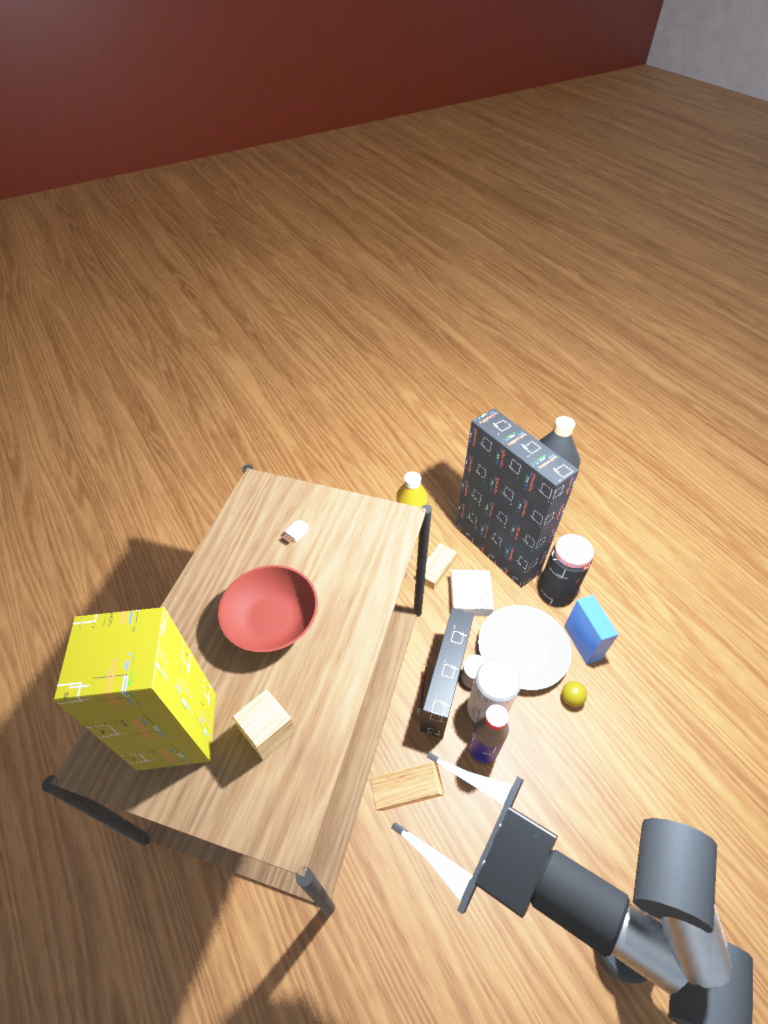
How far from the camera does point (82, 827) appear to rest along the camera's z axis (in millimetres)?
830

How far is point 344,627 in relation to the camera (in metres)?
0.701

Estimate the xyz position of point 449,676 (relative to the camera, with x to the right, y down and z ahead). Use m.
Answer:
(0.100, 0.252, 0.875)

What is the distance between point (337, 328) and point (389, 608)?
3.706 ft

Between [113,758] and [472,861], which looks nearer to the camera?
[113,758]

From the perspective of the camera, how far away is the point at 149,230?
2.024 m

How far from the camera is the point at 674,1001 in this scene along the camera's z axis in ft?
1.437

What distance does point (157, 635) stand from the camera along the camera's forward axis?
481 millimetres

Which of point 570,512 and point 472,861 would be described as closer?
point 472,861

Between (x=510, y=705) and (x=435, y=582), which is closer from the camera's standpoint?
(x=510, y=705)

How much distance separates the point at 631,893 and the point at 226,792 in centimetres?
58.2

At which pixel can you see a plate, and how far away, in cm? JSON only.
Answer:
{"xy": [527, 644], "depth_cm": 100.6}

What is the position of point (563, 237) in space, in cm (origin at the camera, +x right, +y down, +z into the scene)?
(62.1, -95.0, 198.0)

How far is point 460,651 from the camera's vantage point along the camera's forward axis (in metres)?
0.901

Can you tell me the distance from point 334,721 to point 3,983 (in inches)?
22.26

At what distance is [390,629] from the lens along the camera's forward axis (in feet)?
3.359

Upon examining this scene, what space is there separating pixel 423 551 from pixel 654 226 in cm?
180.8

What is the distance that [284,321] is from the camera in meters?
1.657
